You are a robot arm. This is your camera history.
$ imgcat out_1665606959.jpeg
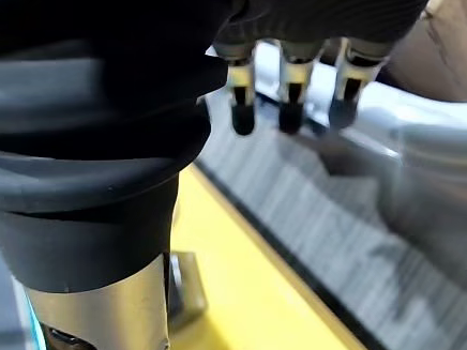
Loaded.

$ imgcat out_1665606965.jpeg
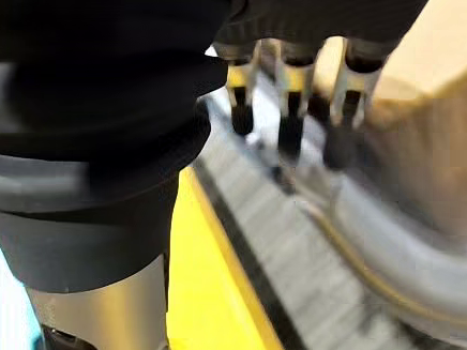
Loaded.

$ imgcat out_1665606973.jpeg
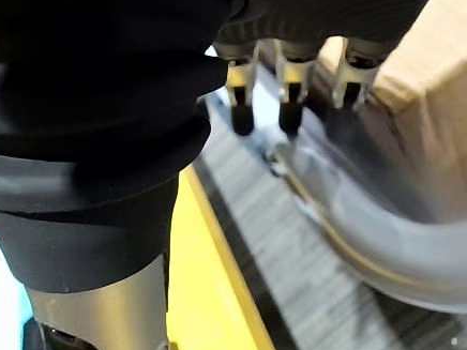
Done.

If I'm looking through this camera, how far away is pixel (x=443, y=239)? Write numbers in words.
Ten centimetres.
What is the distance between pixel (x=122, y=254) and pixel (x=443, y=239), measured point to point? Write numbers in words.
Ten centimetres.
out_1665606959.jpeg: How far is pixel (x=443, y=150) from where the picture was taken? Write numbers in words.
Twelve centimetres.
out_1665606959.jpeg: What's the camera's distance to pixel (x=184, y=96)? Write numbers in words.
Six centimetres.
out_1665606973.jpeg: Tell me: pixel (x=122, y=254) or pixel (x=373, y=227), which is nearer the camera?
Pixel (x=122, y=254).
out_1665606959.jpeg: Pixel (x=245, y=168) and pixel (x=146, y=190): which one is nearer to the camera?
Pixel (x=146, y=190).
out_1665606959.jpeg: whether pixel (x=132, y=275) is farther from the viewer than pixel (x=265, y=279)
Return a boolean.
False
